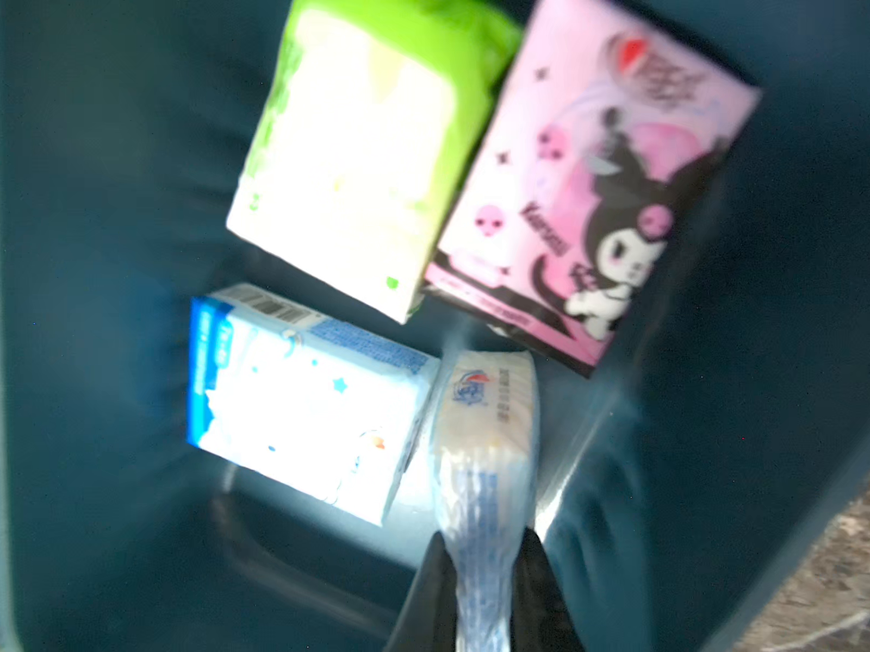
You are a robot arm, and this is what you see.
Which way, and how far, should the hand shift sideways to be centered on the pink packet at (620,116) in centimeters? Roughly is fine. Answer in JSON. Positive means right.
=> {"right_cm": 3}
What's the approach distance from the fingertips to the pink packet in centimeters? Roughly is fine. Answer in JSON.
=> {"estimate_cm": 3}
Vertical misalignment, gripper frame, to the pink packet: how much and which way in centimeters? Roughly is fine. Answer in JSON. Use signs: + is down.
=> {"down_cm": -9}
